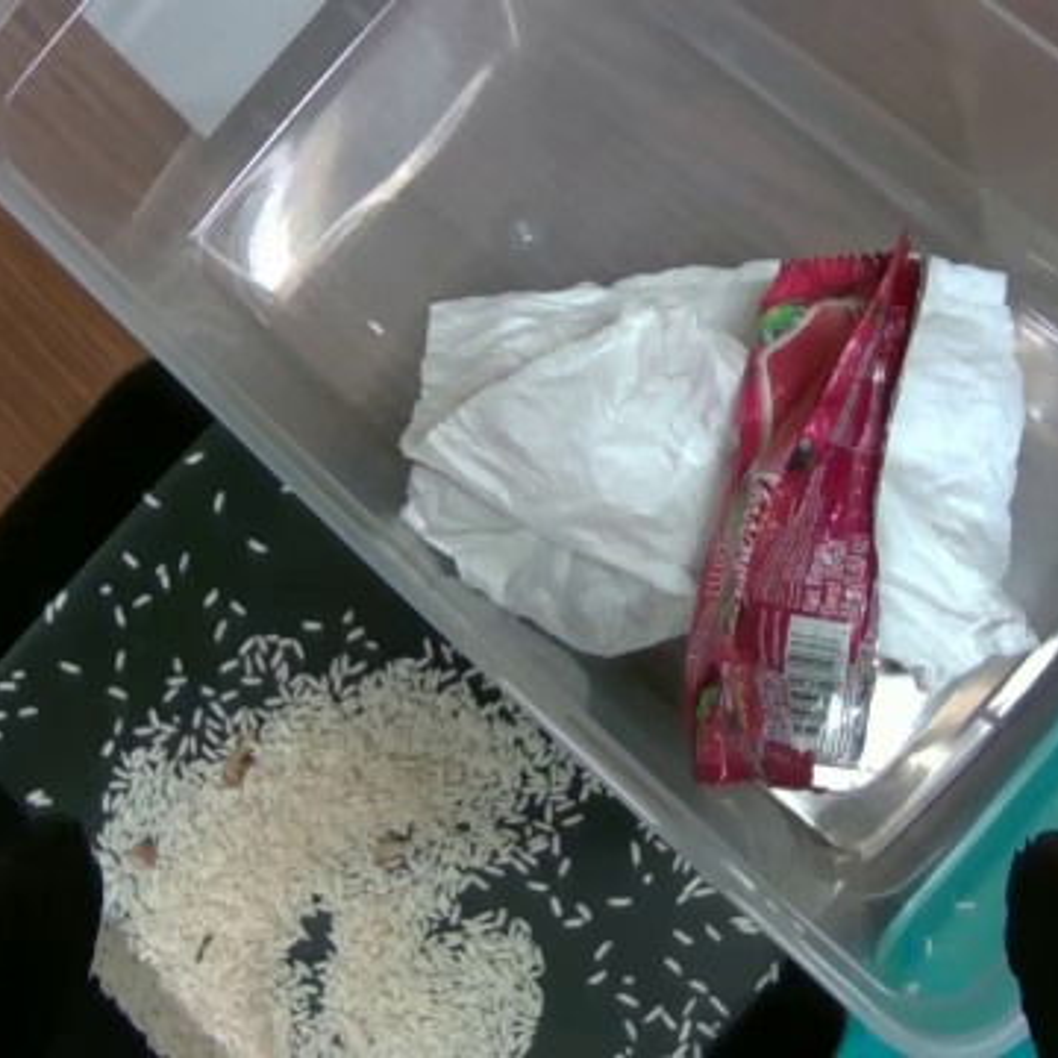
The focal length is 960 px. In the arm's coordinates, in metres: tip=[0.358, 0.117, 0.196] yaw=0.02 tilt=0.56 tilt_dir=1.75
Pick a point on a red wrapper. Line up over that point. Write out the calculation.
Red wrapper: at (780, 648)
Spot straight below the gripper: (601, 745)
Error right in the image ≈ 0.042 m
Error up in the image ≈ 0.020 m
Image right, in the arm's axes = (cos(yaw), sin(yaw)) = (cos(0.02), sin(0.02)) = (1.000, 0.020)
Image up, in the arm's axes = (-sin(yaw), cos(yaw)) = (-0.020, 1.000)
Move = error right · image right + error up · image up = 0.042 · (1.000, 0.020) + 0.020 · (-0.020, 1.000) = (0.042, 0.021) m
New position = tip + move = (0.358, 0.117) + (0.042, 0.021) = (0.400, 0.138) m
Length of the move = √(0.042² + 0.021²) = 0.047 m
Lined up to begin with (within 0.02 m)? 0.047 ≥ 0.02, so no
